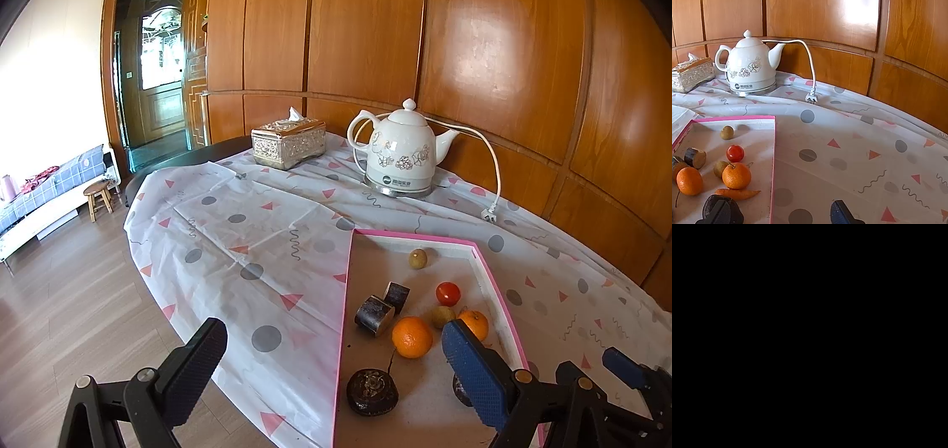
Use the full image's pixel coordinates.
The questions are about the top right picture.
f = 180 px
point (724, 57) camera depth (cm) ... 72.7
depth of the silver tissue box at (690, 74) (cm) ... 55.4
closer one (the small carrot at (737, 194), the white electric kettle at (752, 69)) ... small carrot
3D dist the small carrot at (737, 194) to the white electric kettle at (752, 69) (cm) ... 36.7
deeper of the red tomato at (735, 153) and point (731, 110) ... point (731, 110)
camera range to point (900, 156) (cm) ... 33.8
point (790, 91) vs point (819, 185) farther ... point (790, 91)
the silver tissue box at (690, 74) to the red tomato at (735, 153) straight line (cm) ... 49.7
